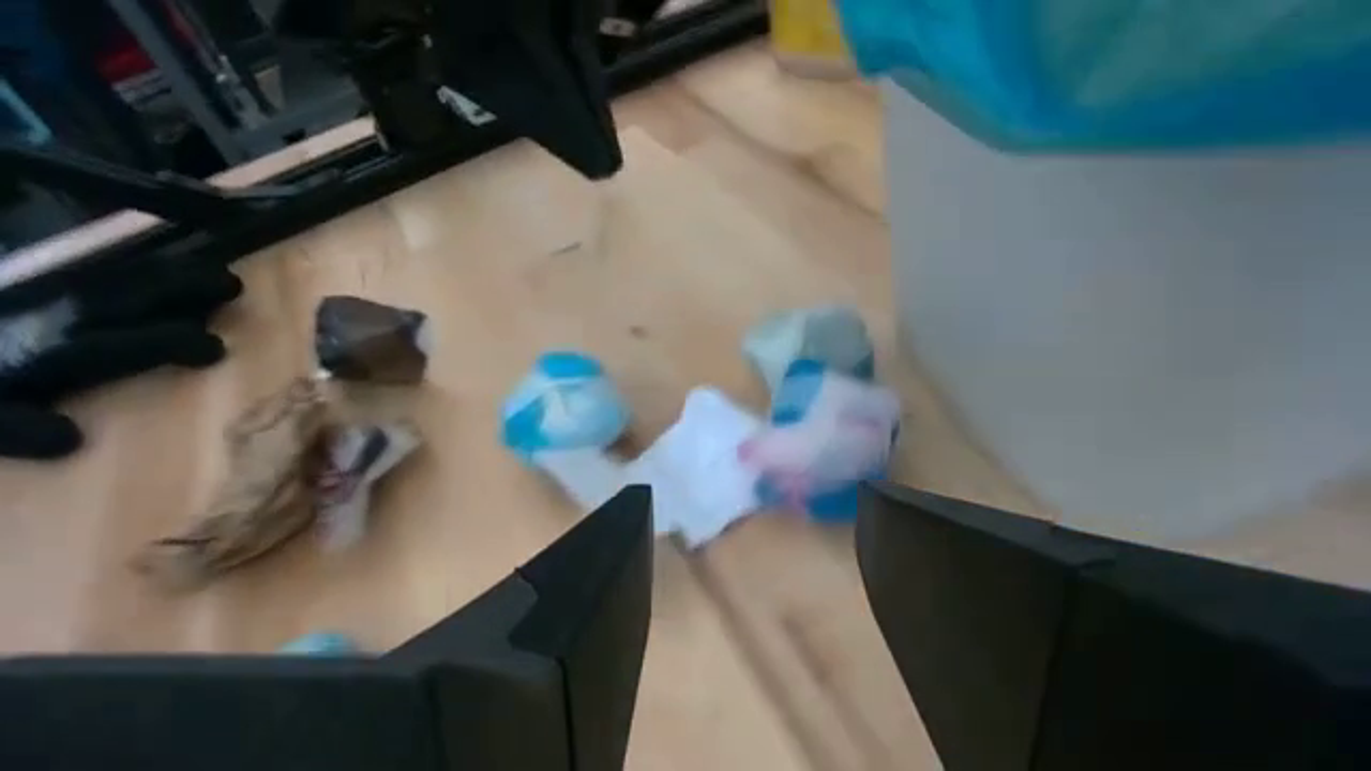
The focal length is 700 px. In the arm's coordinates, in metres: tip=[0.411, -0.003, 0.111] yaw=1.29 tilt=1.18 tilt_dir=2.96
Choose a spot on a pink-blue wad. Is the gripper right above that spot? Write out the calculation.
Pink-blue wad: pixel (825, 429)
Spot straight below the gripper: (832, 764)
Error right in the picture ≈ 0.014 m
Error up in the picture ≈ 0.087 m
Picture right, in the arm's axes = (cos(yaw), sin(yaw)) = (cos(1.29), sin(1.29)) = (0.277, 0.961)
Picture up, in the arm's axes = (-sin(yaw), cos(yaw)) = (-0.961, 0.277)
Move = error right * picture right + error up * picture up = 0.014 * (0.277, 0.961) + 0.087 * (-0.961, 0.277) = (-0.080, 0.038) m
Goal = tip + move = (0.411, -0.003) + (-0.080, 0.038) = (0.331, 0.035) m
Distance to move = sqrt((-0.080)^2 + 0.038^2) = 0.089 m
Lined up (within 0.02 m)? 0.089 >= 0.02, so no
